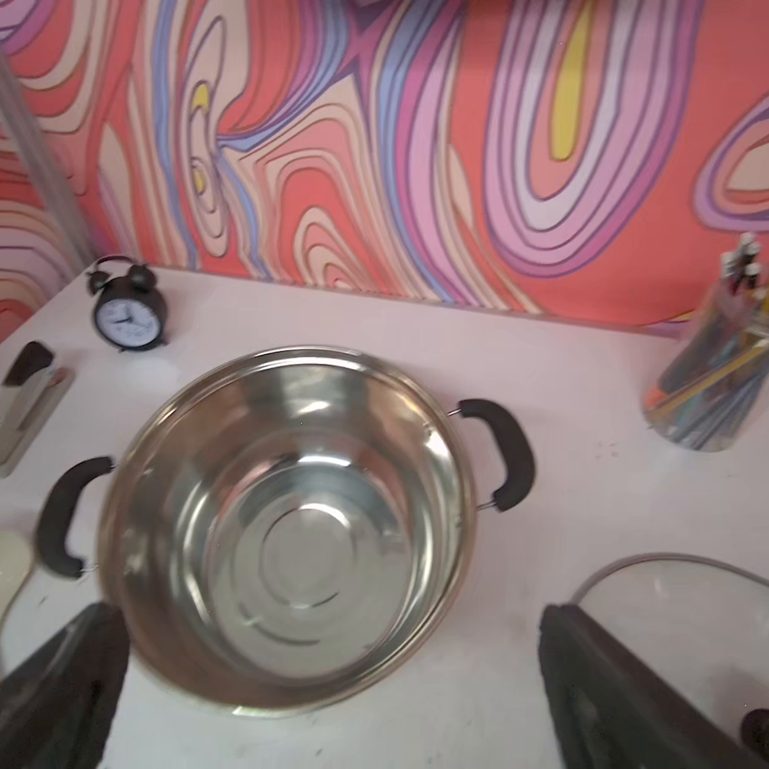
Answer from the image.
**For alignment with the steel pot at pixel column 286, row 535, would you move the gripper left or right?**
It's left for the steel pot.

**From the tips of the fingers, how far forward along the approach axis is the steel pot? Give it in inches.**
The steel pot is 9.4 inches ahead.

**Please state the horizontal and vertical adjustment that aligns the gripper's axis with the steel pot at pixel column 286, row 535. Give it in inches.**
You'd move 2.3 inches to the left and 8.3 inches down.

